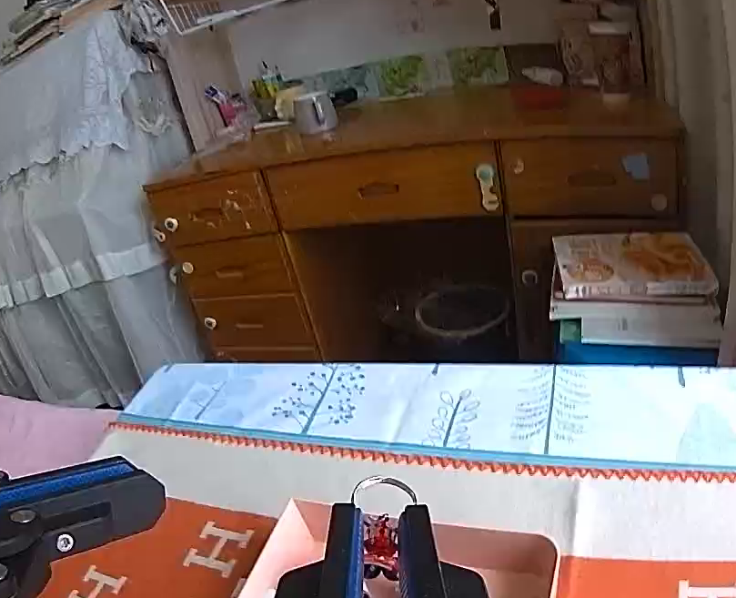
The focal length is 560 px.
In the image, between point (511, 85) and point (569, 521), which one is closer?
point (569, 521)

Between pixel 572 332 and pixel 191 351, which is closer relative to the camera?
pixel 572 332

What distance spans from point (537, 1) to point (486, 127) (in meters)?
0.59

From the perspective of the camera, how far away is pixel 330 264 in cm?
138.1

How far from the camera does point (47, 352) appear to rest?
1.56 meters

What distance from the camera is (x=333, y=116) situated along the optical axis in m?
1.23

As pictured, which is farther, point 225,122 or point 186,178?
point 225,122

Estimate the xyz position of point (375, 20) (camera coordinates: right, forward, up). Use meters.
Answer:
(0.018, 1.430, 0.788)

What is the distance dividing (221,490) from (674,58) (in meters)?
1.07

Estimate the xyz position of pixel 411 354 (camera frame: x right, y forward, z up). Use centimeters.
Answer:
(11.0, 139.3, -13.9)

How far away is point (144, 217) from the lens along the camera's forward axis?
54.70 inches

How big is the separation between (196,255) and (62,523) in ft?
4.18

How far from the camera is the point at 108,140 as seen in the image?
4.255 feet

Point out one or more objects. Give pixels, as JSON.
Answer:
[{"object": "ringed red charm", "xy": [380, 532]}]

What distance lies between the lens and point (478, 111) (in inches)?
44.58

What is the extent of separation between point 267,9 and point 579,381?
4.811 ft

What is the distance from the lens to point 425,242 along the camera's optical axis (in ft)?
4.83

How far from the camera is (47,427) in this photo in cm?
80.5
